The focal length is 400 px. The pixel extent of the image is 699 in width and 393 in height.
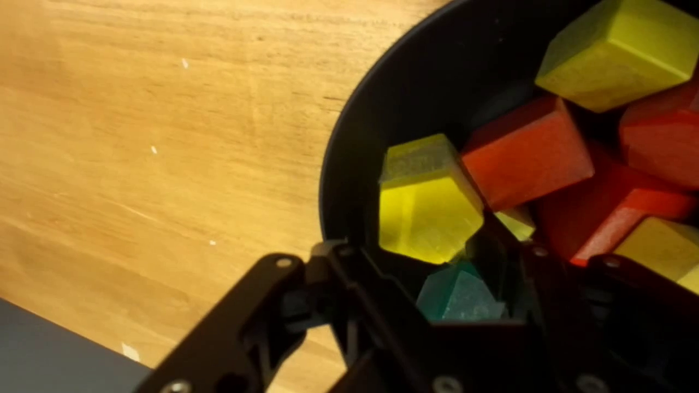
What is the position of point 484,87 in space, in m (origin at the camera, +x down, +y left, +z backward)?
(-0.045, -0.054, -0.162)

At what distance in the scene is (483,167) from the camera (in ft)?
0.49

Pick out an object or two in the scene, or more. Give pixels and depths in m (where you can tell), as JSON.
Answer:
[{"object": "black bowl", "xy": [393, 104]}, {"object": "green block", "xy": [461, 297], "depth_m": 0.161}, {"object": "yellow block", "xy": [428, 207], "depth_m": 0.142}]

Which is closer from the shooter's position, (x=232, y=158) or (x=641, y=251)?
(x=641, y=251)

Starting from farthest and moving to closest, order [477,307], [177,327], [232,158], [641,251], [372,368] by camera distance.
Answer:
[177,327]
[232,158]
[477,307]
[641,251]
[372,368]

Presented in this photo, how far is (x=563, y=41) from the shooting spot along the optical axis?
0.445 feet

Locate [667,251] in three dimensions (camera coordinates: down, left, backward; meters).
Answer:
(0.018, -0.104, -0.132)

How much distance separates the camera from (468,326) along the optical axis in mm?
95

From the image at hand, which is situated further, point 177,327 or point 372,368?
point 177,327

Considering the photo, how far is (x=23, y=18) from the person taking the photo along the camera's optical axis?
0.852 feet

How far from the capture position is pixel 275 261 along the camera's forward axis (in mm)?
115

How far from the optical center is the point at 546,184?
14.8 centimetres

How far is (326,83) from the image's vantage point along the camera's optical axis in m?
0.20

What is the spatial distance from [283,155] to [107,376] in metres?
0.41

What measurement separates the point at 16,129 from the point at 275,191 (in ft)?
0.79

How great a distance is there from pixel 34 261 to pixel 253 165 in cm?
34.4

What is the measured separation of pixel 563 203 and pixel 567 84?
0.161ft

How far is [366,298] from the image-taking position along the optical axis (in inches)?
3.71
